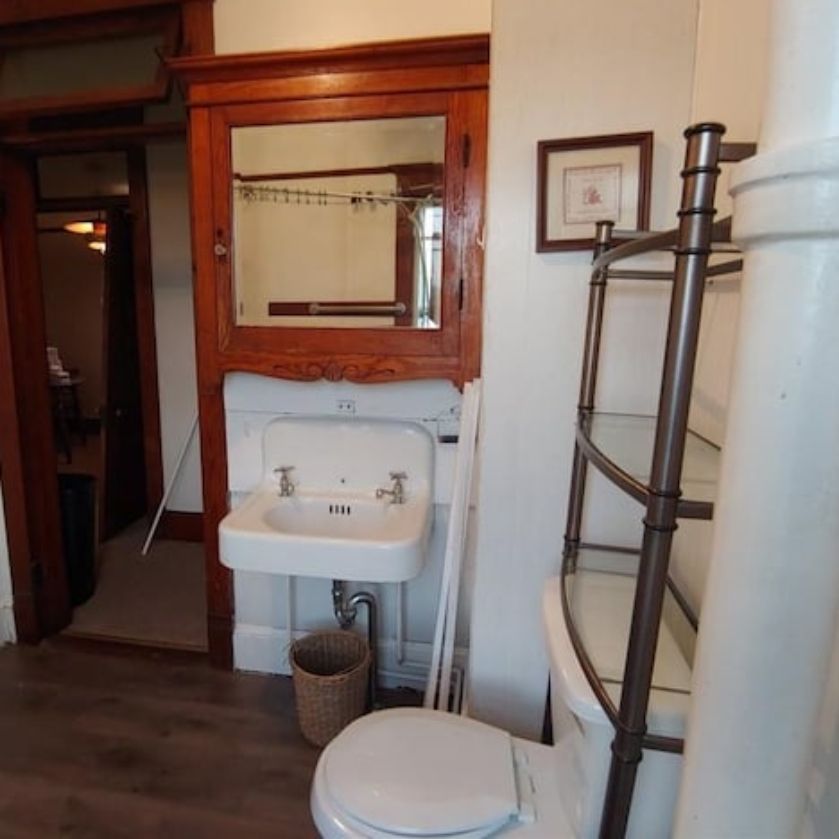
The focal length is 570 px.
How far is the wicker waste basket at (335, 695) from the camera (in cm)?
178.4
